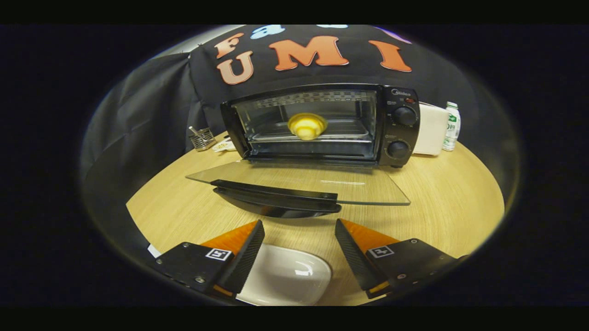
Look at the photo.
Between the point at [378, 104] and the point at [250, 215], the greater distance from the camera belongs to the point at [250, 215].
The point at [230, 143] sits 56.4 centimetres from the camera.
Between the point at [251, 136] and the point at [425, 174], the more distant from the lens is the point at [251, 136].
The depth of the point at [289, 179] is 28.7 centimetres.
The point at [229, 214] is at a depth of 22.8 centimetres.
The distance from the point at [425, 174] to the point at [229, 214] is 37.5 centimetres.
